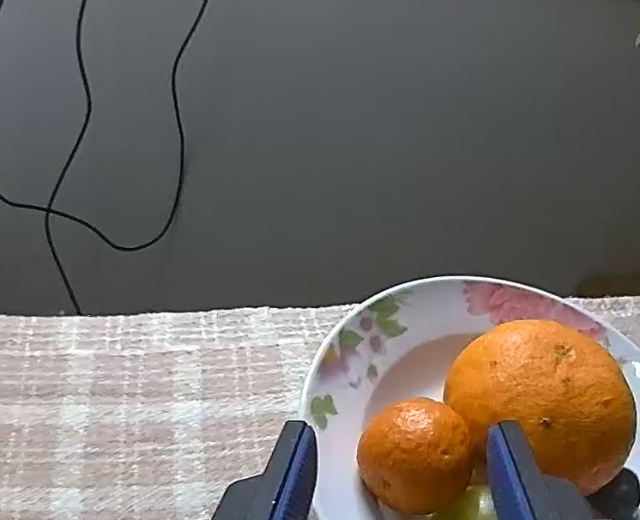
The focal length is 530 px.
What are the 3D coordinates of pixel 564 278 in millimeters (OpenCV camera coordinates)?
(371, 25, 742)

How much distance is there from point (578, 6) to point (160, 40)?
413mm

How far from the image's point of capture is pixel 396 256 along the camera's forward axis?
0.64 metres

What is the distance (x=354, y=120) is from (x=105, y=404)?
0.39m

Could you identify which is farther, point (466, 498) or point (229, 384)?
point (229, 384)

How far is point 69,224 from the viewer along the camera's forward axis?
19.43 inches

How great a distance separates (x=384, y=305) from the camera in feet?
0.73

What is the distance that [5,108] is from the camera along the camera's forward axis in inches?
15.86

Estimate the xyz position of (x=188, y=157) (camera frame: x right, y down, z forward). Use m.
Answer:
(-0.130, -0.100, 0.500)

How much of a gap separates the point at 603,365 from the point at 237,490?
0.14 m

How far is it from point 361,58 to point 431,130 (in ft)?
0.38

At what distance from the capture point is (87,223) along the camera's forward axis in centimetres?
49.8

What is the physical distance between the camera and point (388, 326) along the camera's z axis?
0.22 meters

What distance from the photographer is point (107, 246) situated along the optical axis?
525 millimetres

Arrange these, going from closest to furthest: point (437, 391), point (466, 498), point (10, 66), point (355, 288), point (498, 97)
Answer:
point (466, 498), point (437, 391), point (10, 66), point (498, 97), point (355, 288)

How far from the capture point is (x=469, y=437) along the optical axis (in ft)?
0.52

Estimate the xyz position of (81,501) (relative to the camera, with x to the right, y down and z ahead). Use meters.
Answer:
(-0.092, 0.086, 0.167)

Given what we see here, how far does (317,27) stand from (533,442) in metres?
0.40

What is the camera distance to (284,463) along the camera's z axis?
10.1cm

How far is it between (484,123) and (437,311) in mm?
374

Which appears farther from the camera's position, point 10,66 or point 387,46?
point 387,46

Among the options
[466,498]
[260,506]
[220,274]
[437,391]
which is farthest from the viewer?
[220,274]

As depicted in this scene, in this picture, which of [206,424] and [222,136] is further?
[222,136]
